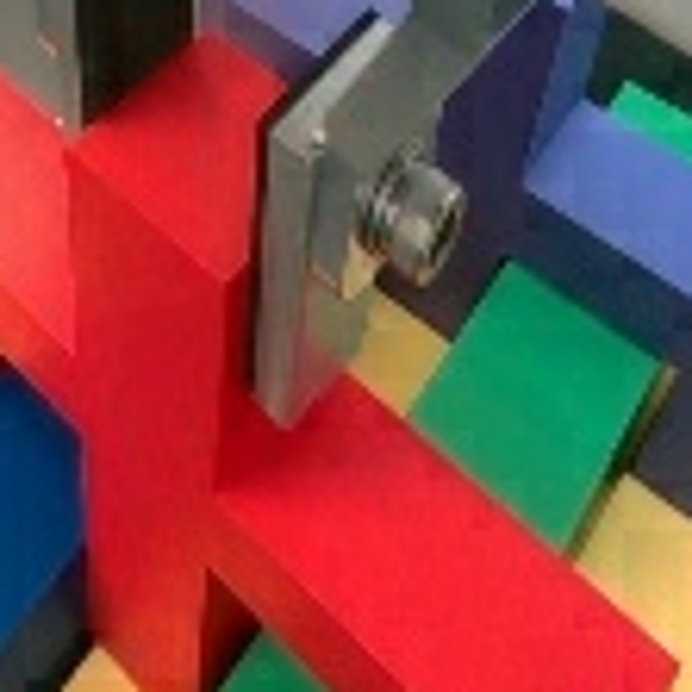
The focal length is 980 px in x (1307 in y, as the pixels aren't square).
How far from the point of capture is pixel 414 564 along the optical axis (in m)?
0.140

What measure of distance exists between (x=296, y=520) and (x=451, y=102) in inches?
4.34

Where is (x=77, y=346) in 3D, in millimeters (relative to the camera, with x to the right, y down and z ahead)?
(-41, 0, 147)

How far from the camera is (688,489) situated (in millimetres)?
237

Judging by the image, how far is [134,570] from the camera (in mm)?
170

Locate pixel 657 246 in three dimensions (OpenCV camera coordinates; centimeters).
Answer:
(6.3, -1.5, 22.1)

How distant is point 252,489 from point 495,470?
7.7 centimetres

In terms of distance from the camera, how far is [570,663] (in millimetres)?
138

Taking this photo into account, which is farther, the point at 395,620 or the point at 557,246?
the point at 557,246

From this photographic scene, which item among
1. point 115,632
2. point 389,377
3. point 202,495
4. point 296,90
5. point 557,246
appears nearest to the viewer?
point 296,90

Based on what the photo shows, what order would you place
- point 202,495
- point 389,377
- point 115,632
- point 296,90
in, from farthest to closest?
point 389,377, point 115,632, point 202,495, point 296,90

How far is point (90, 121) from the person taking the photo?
5.15 inches

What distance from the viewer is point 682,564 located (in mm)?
234

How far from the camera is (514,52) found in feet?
0.700

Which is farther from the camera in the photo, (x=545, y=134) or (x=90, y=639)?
(x=545, y=134)

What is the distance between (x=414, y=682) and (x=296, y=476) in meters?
0.028

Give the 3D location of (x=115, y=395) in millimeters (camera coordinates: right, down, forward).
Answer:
(-35, 6, 147)

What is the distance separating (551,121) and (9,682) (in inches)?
5.74

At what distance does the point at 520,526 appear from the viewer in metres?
0.146

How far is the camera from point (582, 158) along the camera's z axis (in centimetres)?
23.3

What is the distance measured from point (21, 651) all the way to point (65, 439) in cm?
3.5

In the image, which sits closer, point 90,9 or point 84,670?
point 90,9

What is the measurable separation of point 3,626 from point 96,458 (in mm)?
35
